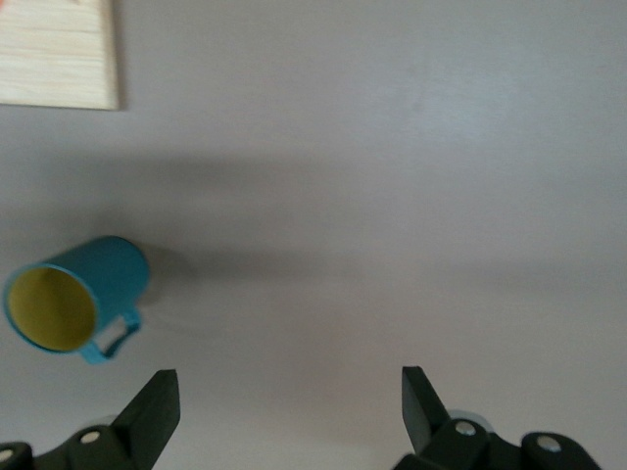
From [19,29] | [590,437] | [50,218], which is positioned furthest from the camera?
[590,437]

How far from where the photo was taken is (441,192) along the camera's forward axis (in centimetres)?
36.8

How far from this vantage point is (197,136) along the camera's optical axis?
1.195 feet

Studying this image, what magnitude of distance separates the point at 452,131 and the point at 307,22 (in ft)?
0.541

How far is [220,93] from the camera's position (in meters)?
0.353

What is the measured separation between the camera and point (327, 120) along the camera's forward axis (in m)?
0.356

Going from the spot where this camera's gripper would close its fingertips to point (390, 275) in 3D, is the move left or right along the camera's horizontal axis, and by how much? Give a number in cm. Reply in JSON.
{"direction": "right", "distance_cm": 8.8}

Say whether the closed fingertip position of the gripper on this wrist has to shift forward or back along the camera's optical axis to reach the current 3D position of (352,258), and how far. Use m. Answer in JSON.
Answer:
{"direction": "forward", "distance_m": 0.225}

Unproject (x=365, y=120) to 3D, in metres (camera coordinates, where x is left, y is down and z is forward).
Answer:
(-0.047, -0.108, 0.354)

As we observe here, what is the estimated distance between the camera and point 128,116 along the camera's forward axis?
14.25 inches

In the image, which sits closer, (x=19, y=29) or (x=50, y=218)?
(x=19, y=29)

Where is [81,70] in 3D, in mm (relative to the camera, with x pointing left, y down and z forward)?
(214, -152, 343)

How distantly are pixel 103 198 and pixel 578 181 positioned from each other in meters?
0.469

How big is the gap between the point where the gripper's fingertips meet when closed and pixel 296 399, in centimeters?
30.0

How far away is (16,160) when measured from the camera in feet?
1.236

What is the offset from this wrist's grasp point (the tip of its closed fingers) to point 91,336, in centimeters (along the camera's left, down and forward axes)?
(18.2, 2.6, 16.0)

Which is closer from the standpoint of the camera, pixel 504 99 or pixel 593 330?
pixel 504 99

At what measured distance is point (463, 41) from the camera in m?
0.333

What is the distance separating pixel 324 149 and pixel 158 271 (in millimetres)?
217

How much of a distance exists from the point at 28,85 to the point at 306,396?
41.9 cm

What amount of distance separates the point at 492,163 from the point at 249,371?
0.337 m

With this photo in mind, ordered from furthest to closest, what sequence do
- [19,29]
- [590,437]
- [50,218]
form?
[590,437] > [50,218] > [19,29]

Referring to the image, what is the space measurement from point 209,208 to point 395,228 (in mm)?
188

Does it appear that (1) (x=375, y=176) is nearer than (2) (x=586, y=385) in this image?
Yes

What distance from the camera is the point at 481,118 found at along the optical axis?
349 mm

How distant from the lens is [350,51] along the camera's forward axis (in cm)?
34.0

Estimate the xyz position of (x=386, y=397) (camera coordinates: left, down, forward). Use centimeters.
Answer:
(-8.0, 18.2, 42.8)
